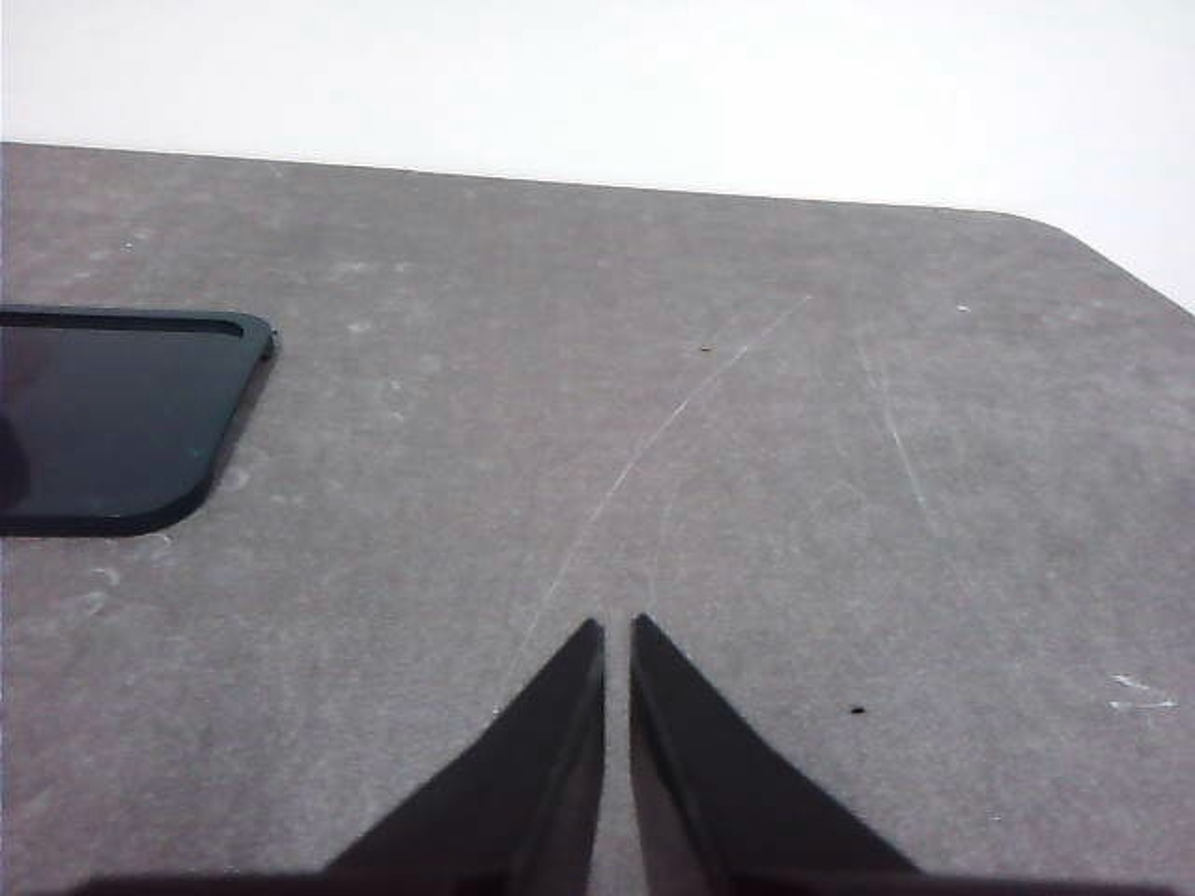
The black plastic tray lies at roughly 344mm from the camera.
